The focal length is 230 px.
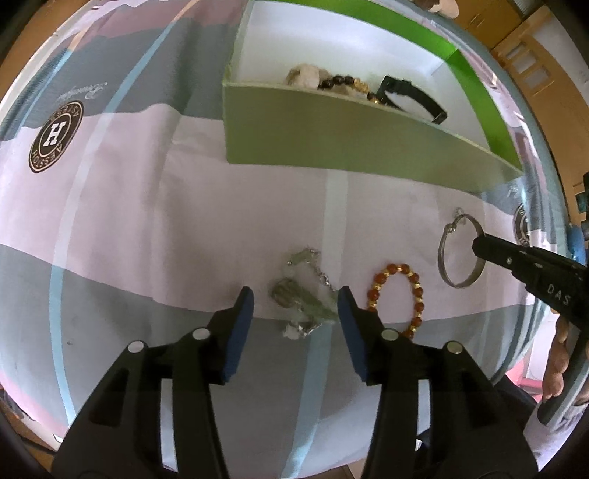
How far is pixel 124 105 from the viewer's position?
128mm

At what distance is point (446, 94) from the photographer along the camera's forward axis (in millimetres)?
218

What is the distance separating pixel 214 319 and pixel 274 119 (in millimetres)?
95

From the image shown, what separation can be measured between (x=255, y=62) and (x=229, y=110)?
0.408ft

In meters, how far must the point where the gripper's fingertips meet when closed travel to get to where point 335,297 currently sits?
0.029

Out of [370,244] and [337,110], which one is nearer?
[337,110]

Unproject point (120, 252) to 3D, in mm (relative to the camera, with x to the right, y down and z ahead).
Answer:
(-110, 12, 112)

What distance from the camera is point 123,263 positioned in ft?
0.367

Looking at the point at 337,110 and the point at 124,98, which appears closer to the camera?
the point at 337,110

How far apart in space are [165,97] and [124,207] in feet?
0.306

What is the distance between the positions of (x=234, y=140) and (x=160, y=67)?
13.9cm

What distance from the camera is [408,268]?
0.154m

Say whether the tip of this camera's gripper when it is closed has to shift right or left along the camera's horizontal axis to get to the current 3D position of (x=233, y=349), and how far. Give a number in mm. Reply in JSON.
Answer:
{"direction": "left", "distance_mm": 23}

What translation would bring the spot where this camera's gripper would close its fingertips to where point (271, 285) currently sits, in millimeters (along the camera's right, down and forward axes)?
(-14, -4, 2)

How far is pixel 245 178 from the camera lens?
0.464 feet

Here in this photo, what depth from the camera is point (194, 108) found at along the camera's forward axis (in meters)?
0.142

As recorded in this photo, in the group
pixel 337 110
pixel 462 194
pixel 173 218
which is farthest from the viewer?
pixel 462 194

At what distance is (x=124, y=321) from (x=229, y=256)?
8.4 centimetres

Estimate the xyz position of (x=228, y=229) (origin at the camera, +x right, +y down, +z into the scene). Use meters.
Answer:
(-0.040, -0.003, 0.133)

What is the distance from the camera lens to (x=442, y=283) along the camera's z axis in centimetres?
16.5

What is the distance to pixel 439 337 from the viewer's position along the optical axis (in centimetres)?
15.4

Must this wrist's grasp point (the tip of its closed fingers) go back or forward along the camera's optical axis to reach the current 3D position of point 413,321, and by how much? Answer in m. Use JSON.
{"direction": "forward", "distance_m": 0.019}

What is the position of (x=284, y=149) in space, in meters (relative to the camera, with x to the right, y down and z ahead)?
(-0.006, -0.051, 0.129)

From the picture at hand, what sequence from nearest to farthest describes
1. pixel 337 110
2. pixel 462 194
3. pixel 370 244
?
1. pixel 337 110
2. pixel 370 244
3. pixel 462 194

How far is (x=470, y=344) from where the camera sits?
0.533 ft

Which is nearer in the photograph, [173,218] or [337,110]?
[337,110]

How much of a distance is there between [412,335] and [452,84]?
1.039ft
